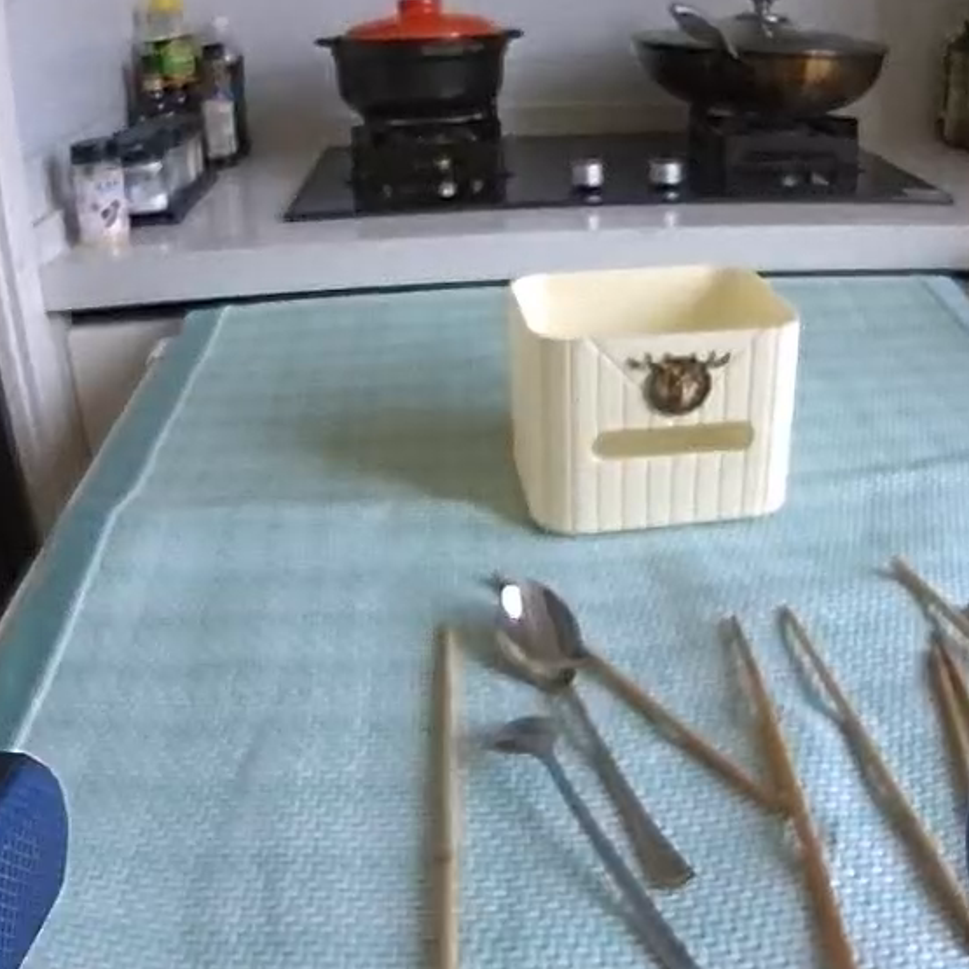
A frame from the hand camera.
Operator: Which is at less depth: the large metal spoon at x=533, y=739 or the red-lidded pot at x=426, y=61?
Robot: the large metal spoon
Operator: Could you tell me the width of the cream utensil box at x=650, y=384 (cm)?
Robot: about 16.6 centimeters
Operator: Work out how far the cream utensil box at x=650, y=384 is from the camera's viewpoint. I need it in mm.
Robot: about 603 millimeters
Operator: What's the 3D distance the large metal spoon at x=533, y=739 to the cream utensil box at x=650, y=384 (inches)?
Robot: about 8.6 inches
